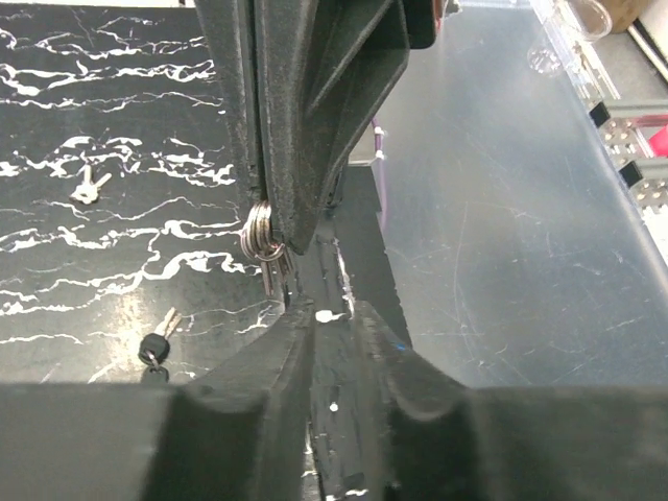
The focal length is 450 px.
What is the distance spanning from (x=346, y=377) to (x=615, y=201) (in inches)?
18.12

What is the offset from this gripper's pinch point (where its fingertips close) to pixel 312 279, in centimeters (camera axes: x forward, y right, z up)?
(33.2, -2.2, -1.1)

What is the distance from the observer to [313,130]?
0.407 feet

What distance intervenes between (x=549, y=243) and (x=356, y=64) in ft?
1.634

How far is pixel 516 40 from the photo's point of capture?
2.388ft

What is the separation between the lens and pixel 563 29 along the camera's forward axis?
2.454 feet

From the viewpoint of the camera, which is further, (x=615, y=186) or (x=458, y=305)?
(x=615, y=186)

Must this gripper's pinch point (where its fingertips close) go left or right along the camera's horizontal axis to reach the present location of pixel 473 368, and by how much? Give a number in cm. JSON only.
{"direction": "right", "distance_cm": 14.8}

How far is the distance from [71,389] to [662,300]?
68.8cm

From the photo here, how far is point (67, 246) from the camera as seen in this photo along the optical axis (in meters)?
0.442

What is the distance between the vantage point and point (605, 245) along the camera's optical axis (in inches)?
22.91

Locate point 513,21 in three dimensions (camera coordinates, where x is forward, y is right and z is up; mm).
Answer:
(749, 300, 383)

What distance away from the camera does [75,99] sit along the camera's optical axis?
20.31 inches

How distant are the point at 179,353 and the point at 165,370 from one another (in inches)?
0.76

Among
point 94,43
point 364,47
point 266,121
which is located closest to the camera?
point 266,121

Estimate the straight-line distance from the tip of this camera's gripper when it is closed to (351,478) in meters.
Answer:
0.318

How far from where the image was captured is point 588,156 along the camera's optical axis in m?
0.648

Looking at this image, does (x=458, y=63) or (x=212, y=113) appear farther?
(x=458, y=63)

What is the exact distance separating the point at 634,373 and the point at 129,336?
21.50 inches

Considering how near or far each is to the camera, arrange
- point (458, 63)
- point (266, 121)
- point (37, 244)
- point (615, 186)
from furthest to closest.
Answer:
point (458, 63), point (615, 186), point (37, 244), point (266, 121)

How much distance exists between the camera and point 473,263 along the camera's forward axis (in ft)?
1.732

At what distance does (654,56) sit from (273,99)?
257.0 centimetres

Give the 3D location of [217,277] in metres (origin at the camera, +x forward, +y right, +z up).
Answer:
(0.460, -0.118, -0.027)

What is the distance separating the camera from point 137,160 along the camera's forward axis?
49.9 centimetres

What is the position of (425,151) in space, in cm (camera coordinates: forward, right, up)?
(58.7, 11.9, 12.8)

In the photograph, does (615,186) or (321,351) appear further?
(615,186)

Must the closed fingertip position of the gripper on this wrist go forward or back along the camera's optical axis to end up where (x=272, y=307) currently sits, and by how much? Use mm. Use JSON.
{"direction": "forward", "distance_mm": 309}
